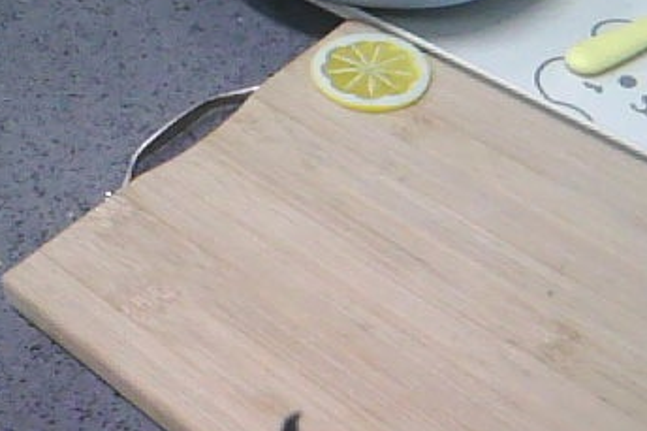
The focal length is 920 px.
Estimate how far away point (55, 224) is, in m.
0.410
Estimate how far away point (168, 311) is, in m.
0.362
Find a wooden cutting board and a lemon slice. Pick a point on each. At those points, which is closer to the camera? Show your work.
Wooden cutting board: at (570, 381), depth ≈ 34.7 cm
Lemon slice: at (369, 70), depth ≈ 45.4 cm
Comparison: 34.7 < 45.4
Closer: wooden cutting board
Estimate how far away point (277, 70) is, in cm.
48.6
